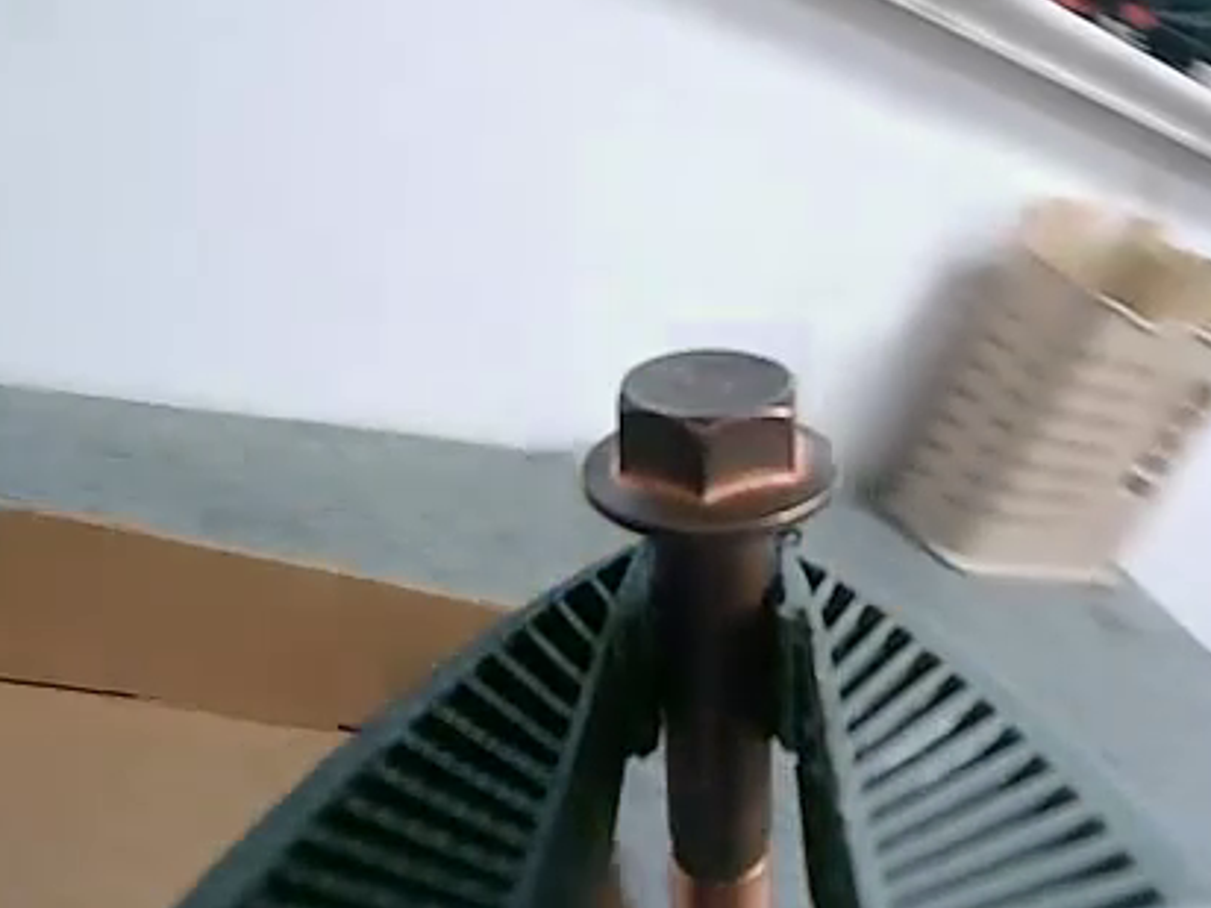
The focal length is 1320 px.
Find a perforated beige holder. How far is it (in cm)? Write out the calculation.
Pixel: (1103, 342)
Edges: (965, 569), (1164, 239)
Size in pixels = √((1164 - 965)² + (569 - 239)²) = 385 px
True size ≈ 20.1 cm
Distance from the camera = focal length × true size / size in pixels = 1320 × 20.1 / 385 = 68.9 cm
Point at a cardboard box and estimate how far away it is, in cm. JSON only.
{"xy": [104, 694], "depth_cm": 34.3}
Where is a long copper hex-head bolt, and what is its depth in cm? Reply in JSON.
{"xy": [712, 465], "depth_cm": 11.1}
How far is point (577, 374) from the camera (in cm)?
56.8
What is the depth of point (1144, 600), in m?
0.742
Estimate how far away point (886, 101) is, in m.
0.576
